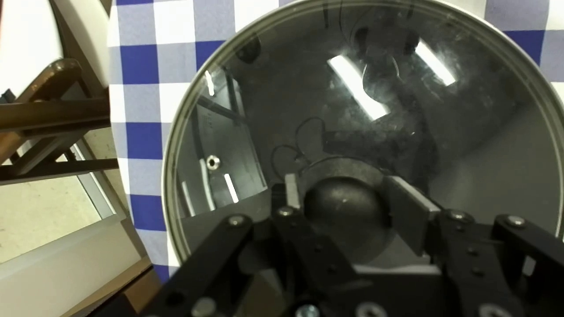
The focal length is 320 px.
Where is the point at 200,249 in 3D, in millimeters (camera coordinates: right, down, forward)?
(-26, 29, 103)

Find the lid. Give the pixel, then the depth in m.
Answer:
(287, 66), 0.206 m

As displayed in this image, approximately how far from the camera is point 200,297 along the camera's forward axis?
8.4 centimetres

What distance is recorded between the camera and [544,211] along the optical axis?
0.610ft

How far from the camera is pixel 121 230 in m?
1.03

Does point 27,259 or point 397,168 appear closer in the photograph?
point 397,168

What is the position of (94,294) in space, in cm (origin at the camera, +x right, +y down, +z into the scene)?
(-49.1, 35.2, 84.4)

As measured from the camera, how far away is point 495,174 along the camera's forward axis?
0.629ft

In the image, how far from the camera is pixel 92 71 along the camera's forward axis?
26.60 inches

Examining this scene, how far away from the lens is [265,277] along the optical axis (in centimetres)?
12.0

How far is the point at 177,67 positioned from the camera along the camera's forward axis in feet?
1.10

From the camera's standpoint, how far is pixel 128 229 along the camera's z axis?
106.1cm

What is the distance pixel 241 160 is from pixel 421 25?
0.453 feet

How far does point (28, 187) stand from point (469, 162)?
1559 mm

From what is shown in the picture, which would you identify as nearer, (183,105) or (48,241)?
(183,105)

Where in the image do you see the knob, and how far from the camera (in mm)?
(346, 204), 157 mm

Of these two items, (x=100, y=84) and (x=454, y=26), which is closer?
(x=454, y=26)

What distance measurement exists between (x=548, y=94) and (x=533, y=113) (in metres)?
0.01

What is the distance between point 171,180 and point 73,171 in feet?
2.65
